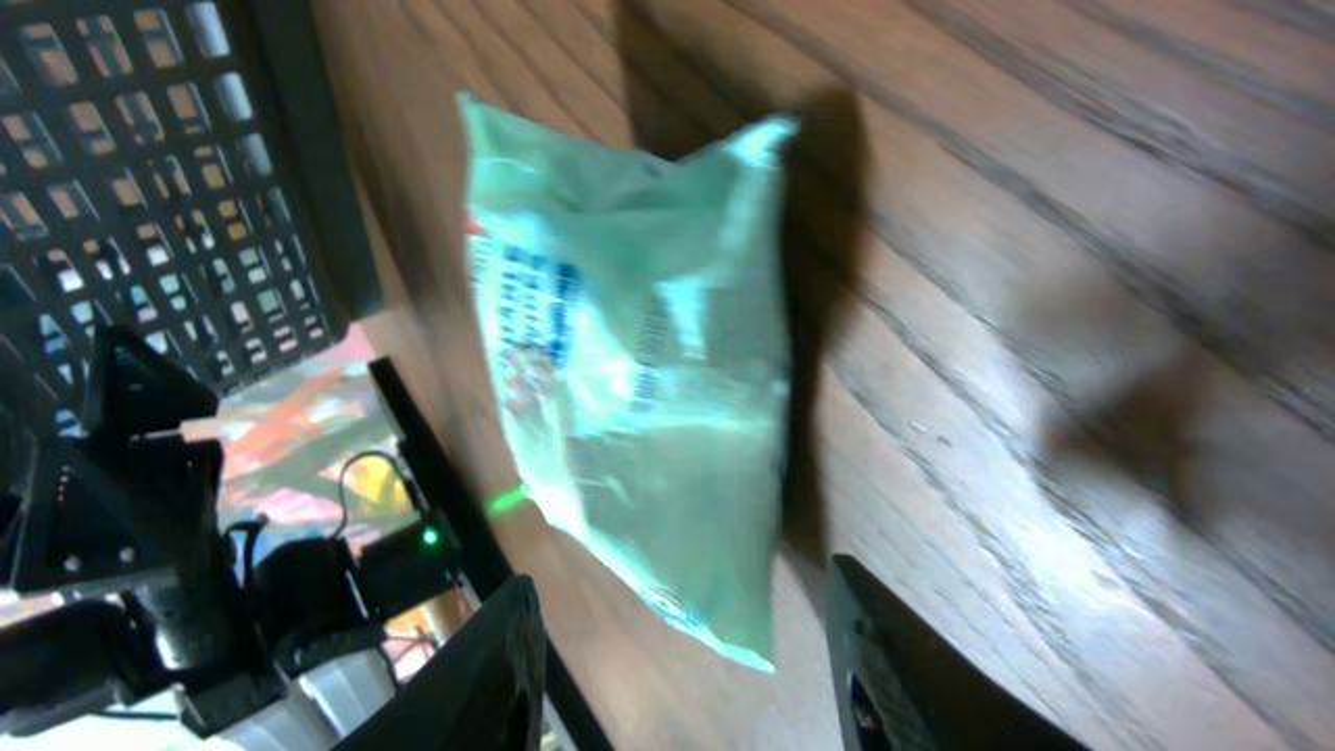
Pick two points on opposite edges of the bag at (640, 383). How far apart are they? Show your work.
True size ≈ 5.7 cm
Opposite edges: (490, 379), (786, 387)
Size in pixels = √((786 − 490)² + (387 − 379)²) = 296 px
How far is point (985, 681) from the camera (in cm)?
6.1
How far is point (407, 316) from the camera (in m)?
0.459
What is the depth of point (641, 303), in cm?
11.1
